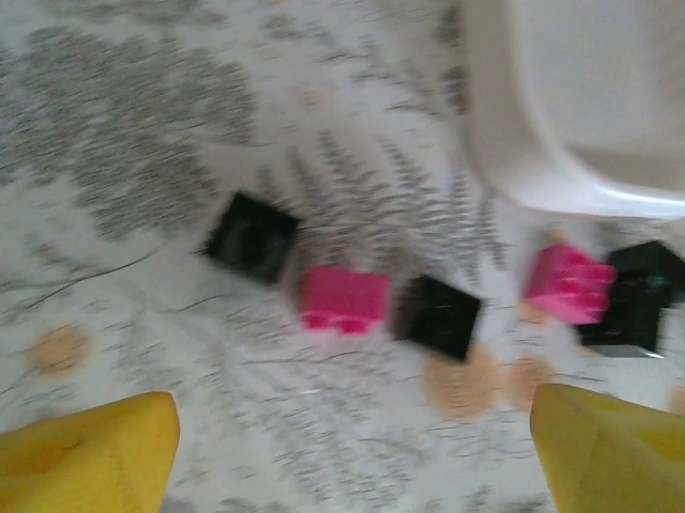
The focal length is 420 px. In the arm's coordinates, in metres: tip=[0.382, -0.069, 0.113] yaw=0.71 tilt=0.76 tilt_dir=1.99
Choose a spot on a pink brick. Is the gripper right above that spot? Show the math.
Pink brick: pixel (343, 299)
Where the gripper would land: (295, 392)
Error right in the picture ≈ 0.014 m
Error up in the picture ≈ 0.036 m
Picture right, in the arm's axes = (cos(yaw), sin(yaw)) = (cos(0.71), sin(0.71)) = (0.758, 0.652)
Picture up, in the arm's axes = (-sin(yaw), cos(yaw)) = (-0.652, 0.758)
Move = error right · picture right + error up · picture up = 0.014 · (0.758, 0.652) + 0.036 · (-0.652, 0.758) = (-0.013, 0.036) m
New position = tip + move = (0.382, -0.069) + (-0.013, 0.036) = (0.369, -0.033) m
Length of the move = √((-0.013)² + 0.036²) = 0.038 m
Lined up (within 0.02 m)? 0.038 ≥ 0.02, so no
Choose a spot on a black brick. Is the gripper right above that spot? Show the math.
Black brick: pixel (252, 237)
Where the gripper would land: (295, 392)
Error right in the picture ≈ -0.023 m
Error up in the picture ≈ 0.062 m
Picture right, in the arm's axes = (cos(yaw), sin(yaw)) = (cos(0.71), sin(0.71)) = (0.758, 0.652)
Picture up, in the arm's axes = (-sin(yaw), cos(yaw)) = (-0.652, 0.758)
Move = error right · picture right + error up · picture up = -0.023 · (0.758, 0.652) + 0.062 · (-0.652, 0.758) = (-0.058, 0.032) m
New position = tip + move = (0.382, -0.069) + (-0.058, 0.032) = (0.324, -0.037) m
Length of the move = √((-0.058)² + 0.032²) = 0.066 m
Lined up (within 0.02 m)? 0.066 ≥ 0.02, so no
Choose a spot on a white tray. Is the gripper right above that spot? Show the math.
White tray: pixel (577, 118)
Where the gripper would land: (295, 392)
Error right in the picture ≈ 0.170 m
Error up in the picture ≈ 0.157 m
Picture right, in the arm's axes = (cos(yaw), sin(yaw)) = (cos(0.71), sin(0.71)) = (0.758, 0.652)
Picture up, in the arm's axes = (-sin(yaw), cos(yaw)) = (-0.652, 0.758)
Move = error right · picture right + error up · picture up = 0.170 · (0.758, 0.652) + 0.157 · (-0.652, 0.758) = (0.026, 0.230) m
New position = tip + move = (0.382, -0.069) + (0.026, 0.230) = (0.408, 0.161) m
Length of the move = √(0.026² + 0.230²) = 0.231 m
Lined up (within 0.02 m)? 0.231 ≥ 0.02, so no
